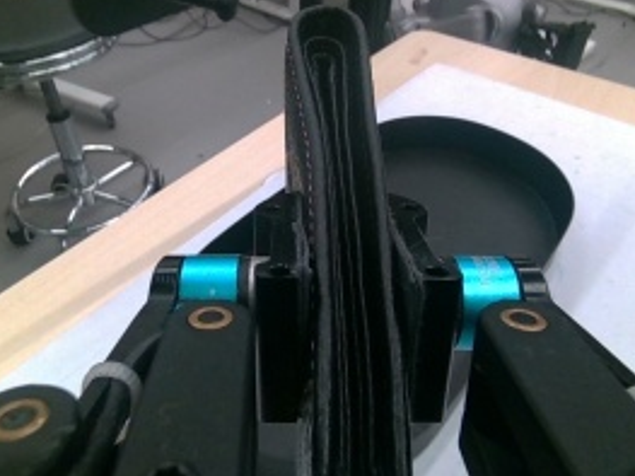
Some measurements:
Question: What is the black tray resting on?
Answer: The white-covered table

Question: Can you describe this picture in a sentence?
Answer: A robot gripper holds a black wallet upright over a table covered in white paper, with a dark rounded tray behind it and a wheeled stool on the floor.

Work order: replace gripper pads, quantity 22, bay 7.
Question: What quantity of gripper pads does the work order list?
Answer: 22 gripper pads

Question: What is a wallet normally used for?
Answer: It is used to carry cash and cards.

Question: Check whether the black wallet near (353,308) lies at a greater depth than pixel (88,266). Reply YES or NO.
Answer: NO

